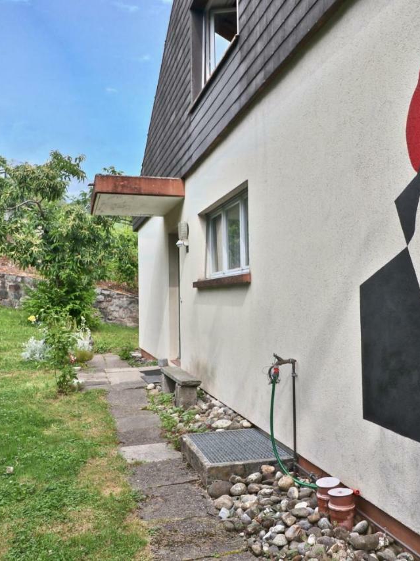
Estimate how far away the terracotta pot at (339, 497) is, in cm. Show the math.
Edge pixels: (328, 496), (355, 496)
True size ≈ 14.9 cm
Size in pixels = 355 − 328 = 27 px
Focal length ≈ 510 px
Distance from the camera = focal length × true size / size in pixels = 510 × 14.9 / 27 = 281.4 cm
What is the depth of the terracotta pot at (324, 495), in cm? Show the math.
Edge pixels: (334, 477), (319, 512)
True size ≈ 23.0 cm
Size in pixels = √((334 − 319)² + (512 − 477)²) = 38 px
Distance from the camera = focal length × true size / size in pixels = 510 × 23.0 / 38 = 308.7 cm
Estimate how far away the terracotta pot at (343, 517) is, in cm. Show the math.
Edge pixels: (329, 515), (355, 515)
True size ≈ 14.5 cm
Size in pixels = 355 − 329 = 26 px
Distance from the camera = focal length × true size / size in pixels = 510 × 14.5 / 26 = 284.4 cm
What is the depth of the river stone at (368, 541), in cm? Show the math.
Edge pixels: (348, 537), (384, 538)
True size ≈ 18.4 cm
Size in pixels = √((384 − 348)² + (538 − 537)²) = 36 px
Distance from the camera = focal length × true size / size in pixels = 510 × 18.4 / 36 = 260.7 cm
